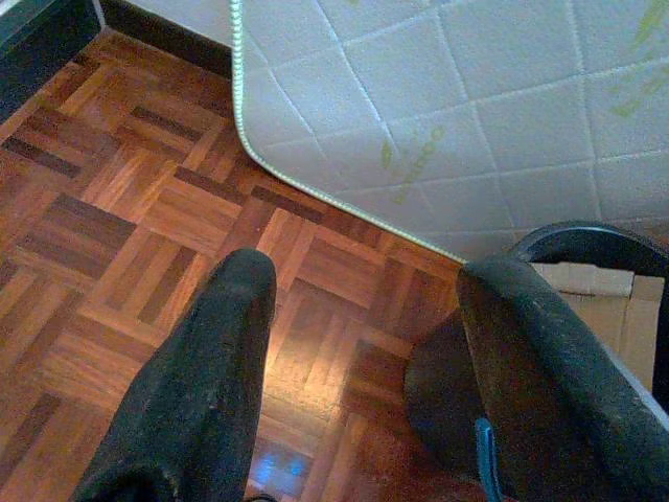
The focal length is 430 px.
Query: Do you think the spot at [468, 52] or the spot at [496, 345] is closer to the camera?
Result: spot at [496, 345]
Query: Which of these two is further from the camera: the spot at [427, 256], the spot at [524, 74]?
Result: spot at [427, 256]
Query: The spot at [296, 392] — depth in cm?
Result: 58.9
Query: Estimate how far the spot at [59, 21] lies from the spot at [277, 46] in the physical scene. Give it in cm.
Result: 45.2
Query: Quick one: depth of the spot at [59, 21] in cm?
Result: 67.3
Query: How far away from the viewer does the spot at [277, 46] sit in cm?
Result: 46.7
